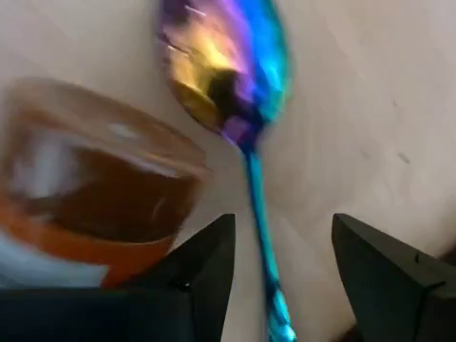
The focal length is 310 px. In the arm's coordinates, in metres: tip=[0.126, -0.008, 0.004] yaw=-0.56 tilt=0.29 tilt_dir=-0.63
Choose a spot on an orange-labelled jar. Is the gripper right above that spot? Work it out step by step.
Orange-labelled jar: at (71, 204)
Spot straight below the gripper: (268, 204)
Offset right in the image ≈ -0.057 m
Offset up in the image ≈ 0.027 m
Image right, in the arm's axes = (cos(yaw), sin(yaw)) = (cos(-0.56), sin(-0.56)) = (0.847, -0.531)
Image up, in the arm's axes = (-sin(yaw), cos(yaw)) = (0.531, 0.847)
Move = offset right × image right + offset up × image up = -0.057 × (0.847, -0.531) + 0.027 × (0.531, 0.847) = (-0.034, 0.053) m
New position = tip + move = (0.126, -0.008) + (-0.034, 0.053) = (0.092, 0.045) m
Distance to move = √((-0.034)² + 0.053²) = 0.063 m
Lined up (within 0.02 m)? 0.063 ≥ 0.02, so no
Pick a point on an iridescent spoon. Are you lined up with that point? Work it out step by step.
Iridescent spoon: at (227, 66)
Spot straight below the gripper: (268, 204)
Offset right in the image ≈ -0.018 m
Offset up in the image ≈ 0.053 m
Image right, in the arm's axes = (cos(yaw), sin(yaw)) = (cos(-0.56), sin(-0.56)) = (0.847, -0.531)
Image up, in the arm's axes = (-sin(yaw), cos(yaw)) = (0.531, 0.847)
Move = offset right × image right + offset up × image up = -0.018 × (0.847, -0.531) + 0.053 × (0.531, 0.847) = (0.013, 0.054) m
New position = tip + move = (0.126, -0.008) + (0.013, 0.054) = (0.139, 0.046) m
Distance to move = √(0.013² + 0.054²) = 0.056 m
Lined up (within 0.02 m)? 0.056 ≥ 0.02, so no
